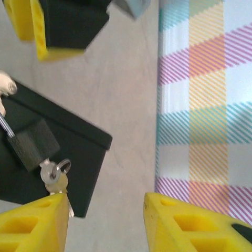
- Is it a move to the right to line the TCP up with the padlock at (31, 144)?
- No.
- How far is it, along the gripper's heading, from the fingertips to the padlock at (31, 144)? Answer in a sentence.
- Along the tool axis, the padlock at (31, 144) sits beyond the tool tip by 2.4 inches.
